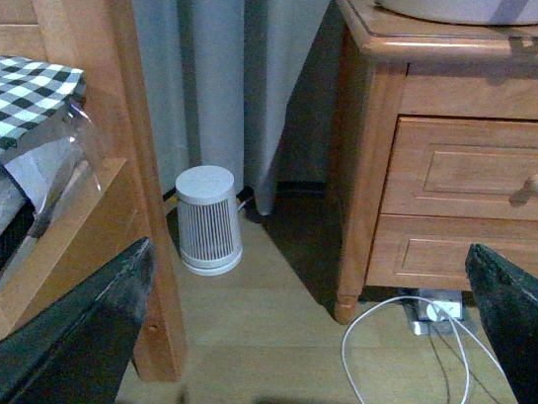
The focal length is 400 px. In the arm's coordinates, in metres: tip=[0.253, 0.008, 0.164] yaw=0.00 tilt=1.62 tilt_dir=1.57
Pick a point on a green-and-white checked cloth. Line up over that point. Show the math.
Green-and-white checked cloth: at (9, 98)
Where the gripper would land: below the image
Error right in the image ≈ -0.206 m
Error up in the image ≈ 0.203 m
Image right, in the arm's axes = (cos(yaw), sin(yaw)) = (cos(0.00), sin(0.00)) = (1.000, 0.000)
Image up, in the arm's axes = (-sin(yaw), cos(yaw)) = (0.000, 1.000)
Move = error right × image right + error up × image up = -0.206 × (1.000, 0.000) + 0.203 × (0.000, 1.000) = (-0.206, 0.203) m
Target = tip + move = (0.253, 0.008) + (-0.206, 0.203) = (0.047, 0.211) m
Distance to move = √((-0.206)² + 0.203²) = 0.289 m
Lined up to begin with (within 0.02 m)? 0.289 ≥ 0.02, so no
